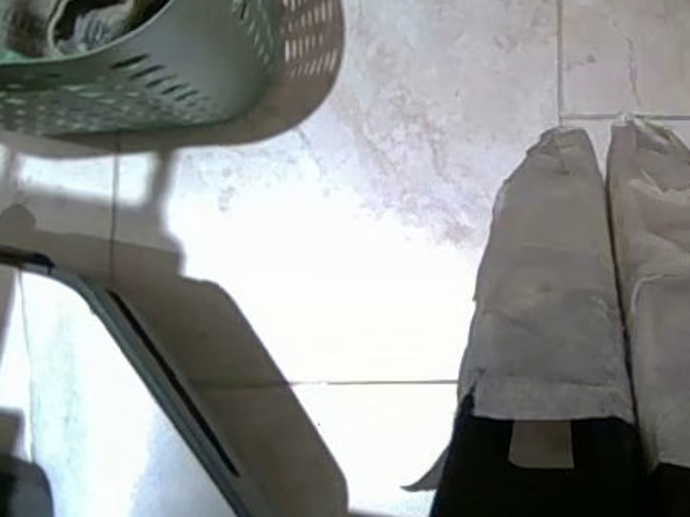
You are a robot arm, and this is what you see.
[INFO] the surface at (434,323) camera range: 751 millimeters.
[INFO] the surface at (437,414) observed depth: 751 millimeters.
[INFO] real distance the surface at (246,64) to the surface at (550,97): 245 millimeters.
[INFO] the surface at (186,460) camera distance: 513 millimeters.
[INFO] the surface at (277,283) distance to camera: 766 millimeters.
